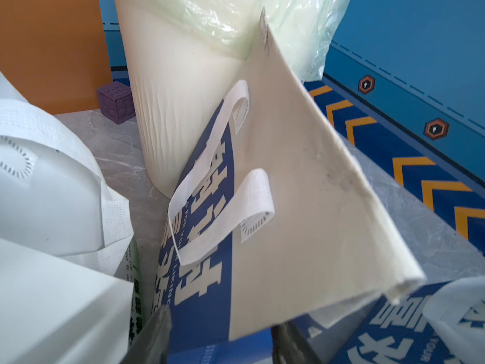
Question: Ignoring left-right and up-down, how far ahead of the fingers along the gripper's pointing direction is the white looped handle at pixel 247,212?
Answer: about 3.0 cm

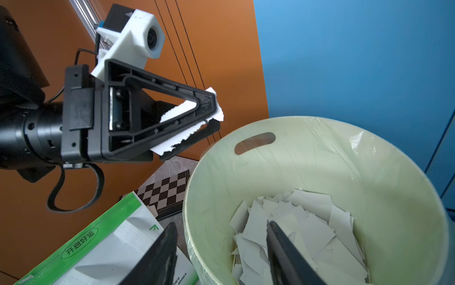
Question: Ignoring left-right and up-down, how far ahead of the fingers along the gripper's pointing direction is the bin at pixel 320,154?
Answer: about 18.9 cm

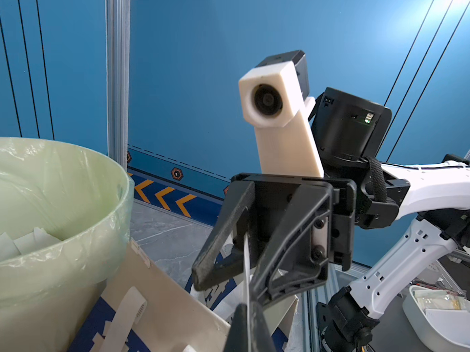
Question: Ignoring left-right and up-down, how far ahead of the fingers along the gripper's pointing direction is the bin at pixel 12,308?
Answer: about 7.2 cm

